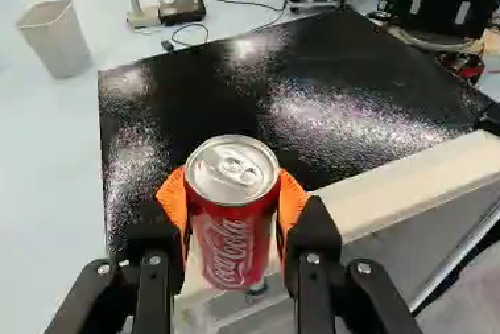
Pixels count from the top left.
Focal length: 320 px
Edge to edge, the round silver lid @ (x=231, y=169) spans 5.6cm.
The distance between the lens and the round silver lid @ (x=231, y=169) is 19.0cm.
